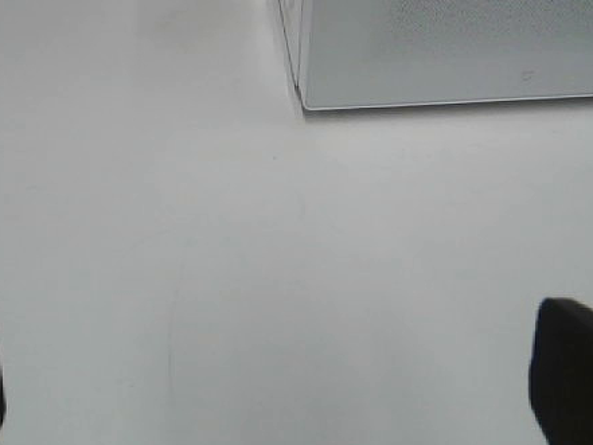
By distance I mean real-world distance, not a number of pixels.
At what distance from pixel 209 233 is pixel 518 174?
24.0 cm

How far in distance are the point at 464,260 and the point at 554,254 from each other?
62mm

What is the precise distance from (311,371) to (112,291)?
0.139 metres

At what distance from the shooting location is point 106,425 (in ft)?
1.228

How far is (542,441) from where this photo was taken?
383 mm

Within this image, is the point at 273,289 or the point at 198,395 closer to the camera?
the point at 198,395

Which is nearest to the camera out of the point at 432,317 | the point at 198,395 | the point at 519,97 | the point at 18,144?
the point at 198,395

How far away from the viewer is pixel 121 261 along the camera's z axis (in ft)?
1.464

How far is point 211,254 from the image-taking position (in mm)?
453

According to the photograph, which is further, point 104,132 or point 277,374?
point 104,132

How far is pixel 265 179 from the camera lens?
0.502 metres

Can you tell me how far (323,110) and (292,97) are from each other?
1.21 inches

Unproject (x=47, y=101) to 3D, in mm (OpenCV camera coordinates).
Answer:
(-211, -103, 549)

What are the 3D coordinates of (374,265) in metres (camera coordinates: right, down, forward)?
(0.052, 0.029, 0.454)

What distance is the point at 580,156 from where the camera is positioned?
0.532 m

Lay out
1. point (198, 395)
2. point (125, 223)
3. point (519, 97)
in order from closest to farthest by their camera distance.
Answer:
point (198, 395)
point (125, 223)
point (519, 97)

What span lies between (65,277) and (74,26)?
29.8 centimetres

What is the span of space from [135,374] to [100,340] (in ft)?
0.108

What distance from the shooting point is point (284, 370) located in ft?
1.315

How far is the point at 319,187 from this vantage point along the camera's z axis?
498mm

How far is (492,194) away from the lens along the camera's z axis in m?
0.502

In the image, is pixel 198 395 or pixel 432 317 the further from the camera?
pixel 432 317

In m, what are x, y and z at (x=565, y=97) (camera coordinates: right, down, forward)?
(0.224, -0.105, 0.565)
